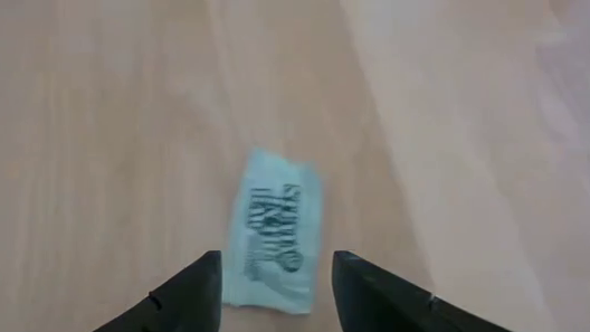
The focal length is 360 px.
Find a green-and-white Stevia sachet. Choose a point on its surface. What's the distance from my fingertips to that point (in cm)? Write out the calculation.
Where the fingertips would meet: at (277, 264), depth ≈ 10.9 cm
Green-and-white Stevia sachet: at (269, 243), depth ≈ 12.9 cm
Ahead = object depth - fingertip depth = 12.9 - 10.9 = 2.0 cm
Right of the fingertips ≈ -0.1 cm
Down from the fingertips ≈ -0.4 cm
Straight-line distance = sqrt(ahead^2 + right^2 + down^2) = sqrt(2.0^2 + (-0.1)^2 + (-0.4)^2) = 2.0 cm
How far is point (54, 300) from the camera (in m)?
0.11
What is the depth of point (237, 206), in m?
0.13
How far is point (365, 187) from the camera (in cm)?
14.8
